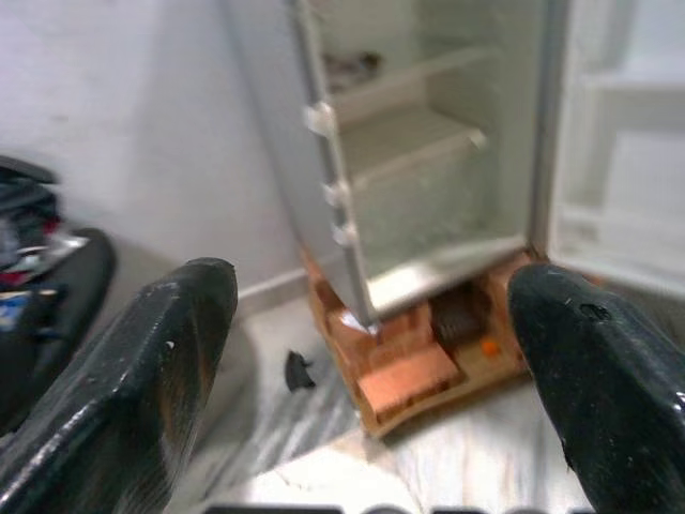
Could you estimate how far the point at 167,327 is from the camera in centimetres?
6.7

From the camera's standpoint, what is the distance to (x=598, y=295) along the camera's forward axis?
75 millimetres

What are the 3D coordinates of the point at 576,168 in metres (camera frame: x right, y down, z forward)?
(0.398, -0.155, 0.745)

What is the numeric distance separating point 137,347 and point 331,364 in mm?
1052

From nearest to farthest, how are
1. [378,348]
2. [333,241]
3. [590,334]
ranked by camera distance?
[590,334] → [333,241] → [378,348]

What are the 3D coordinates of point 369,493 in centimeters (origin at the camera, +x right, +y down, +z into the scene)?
(4.6, 44.8, 83.0)

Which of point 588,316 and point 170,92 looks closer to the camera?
point 588,316

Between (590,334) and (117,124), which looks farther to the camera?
(117,124)

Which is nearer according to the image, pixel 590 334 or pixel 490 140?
pixel 590 334

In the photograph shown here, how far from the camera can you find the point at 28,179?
0.83 m

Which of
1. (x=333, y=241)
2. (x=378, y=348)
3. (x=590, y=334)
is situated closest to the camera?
(x=590, y=334)

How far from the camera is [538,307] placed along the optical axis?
8.6 centimetres

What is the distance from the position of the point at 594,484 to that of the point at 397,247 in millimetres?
867

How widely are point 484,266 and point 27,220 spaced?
0.90 m

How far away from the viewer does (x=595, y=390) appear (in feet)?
0.23

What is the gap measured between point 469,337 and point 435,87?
1.974ft

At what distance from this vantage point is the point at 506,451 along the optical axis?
845 millimetres

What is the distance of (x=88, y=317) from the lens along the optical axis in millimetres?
785

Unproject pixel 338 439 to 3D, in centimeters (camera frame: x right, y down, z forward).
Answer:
(-1.4, 38.4, 92.3)

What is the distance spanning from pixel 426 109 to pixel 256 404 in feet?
2.64

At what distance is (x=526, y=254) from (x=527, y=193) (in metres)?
0.15

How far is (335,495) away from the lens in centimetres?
83.8

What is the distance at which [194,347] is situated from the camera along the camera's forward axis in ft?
0.24
